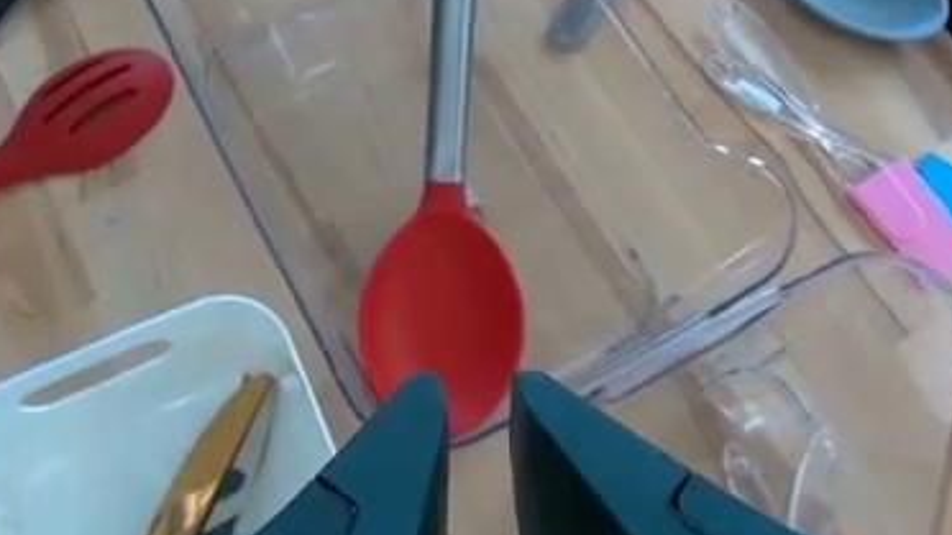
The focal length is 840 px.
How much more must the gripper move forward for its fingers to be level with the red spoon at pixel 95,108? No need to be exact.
30 centimetres
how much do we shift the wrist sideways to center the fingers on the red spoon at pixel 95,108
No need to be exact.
left 16 centimetres
